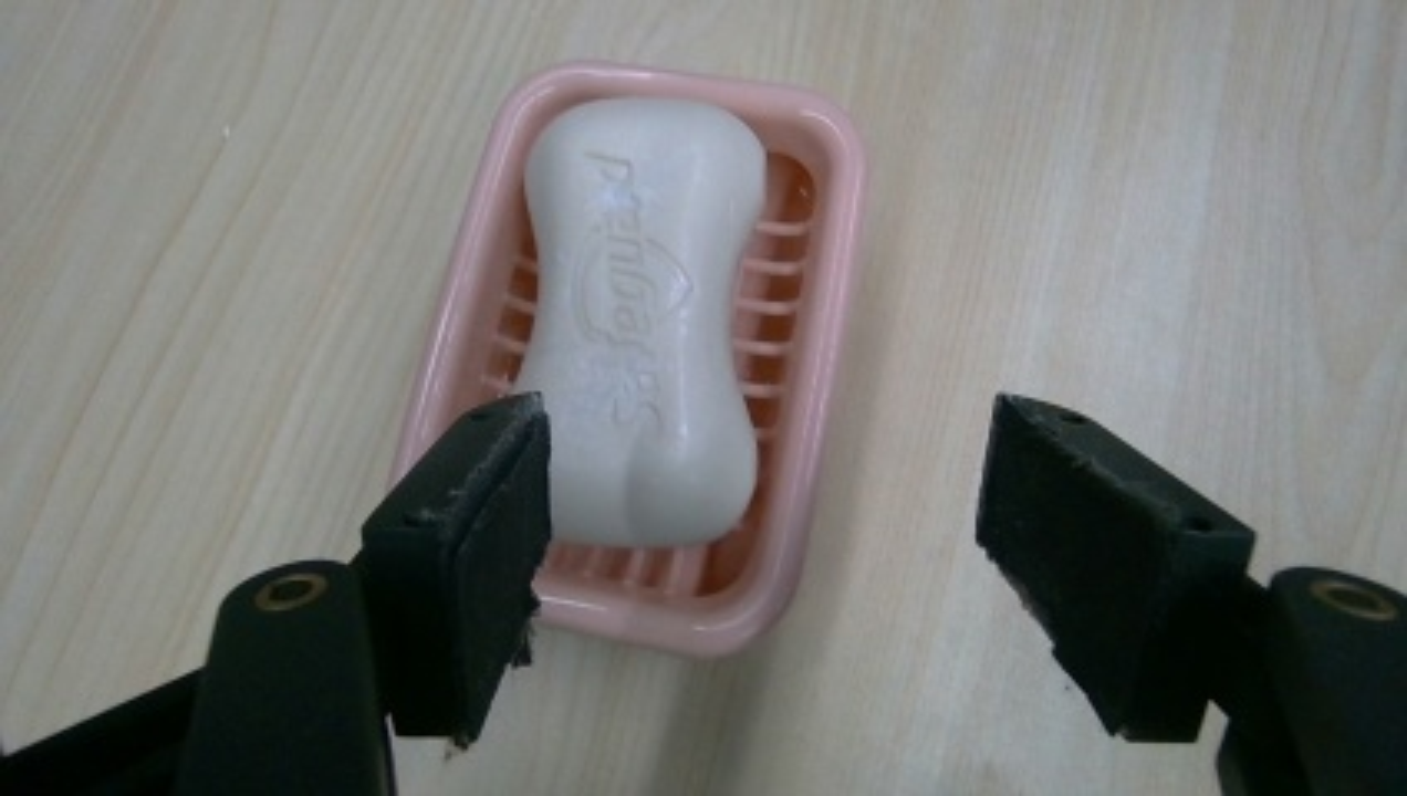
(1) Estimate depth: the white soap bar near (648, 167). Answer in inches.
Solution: 5.5 inches
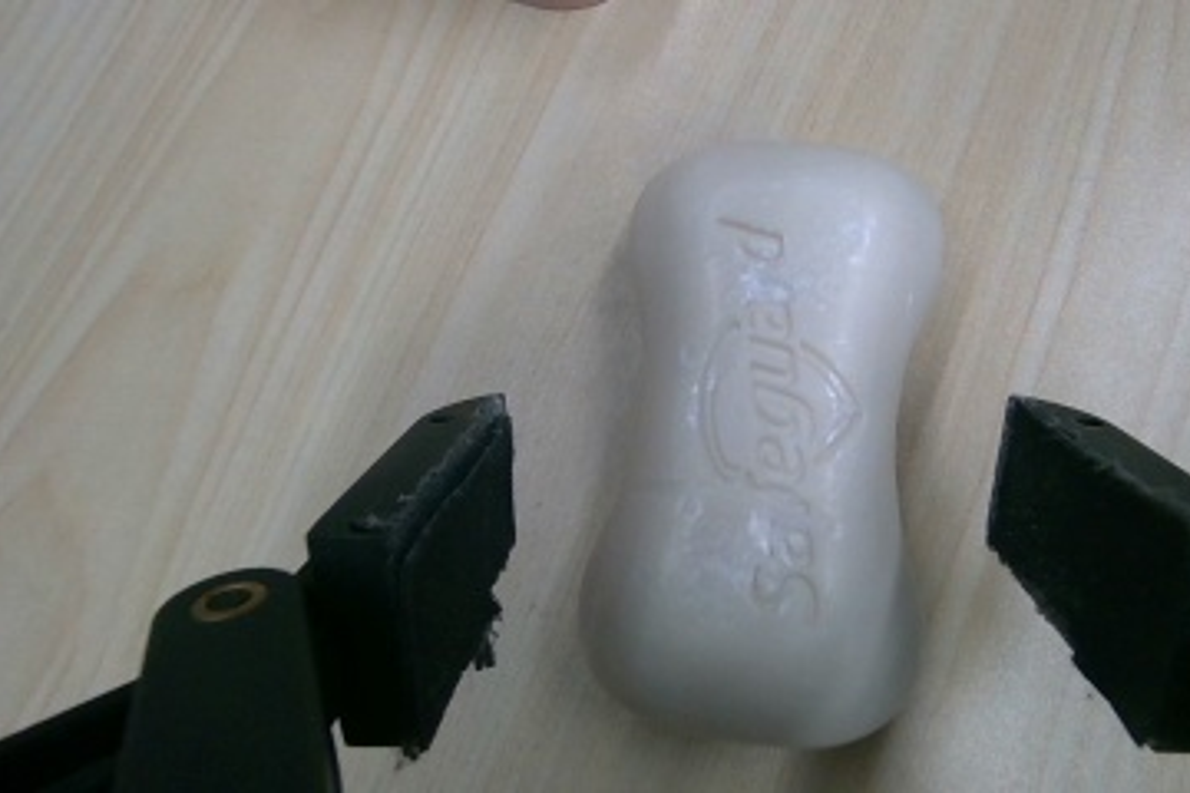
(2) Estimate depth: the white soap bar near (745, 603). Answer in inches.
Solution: 3.9 inches
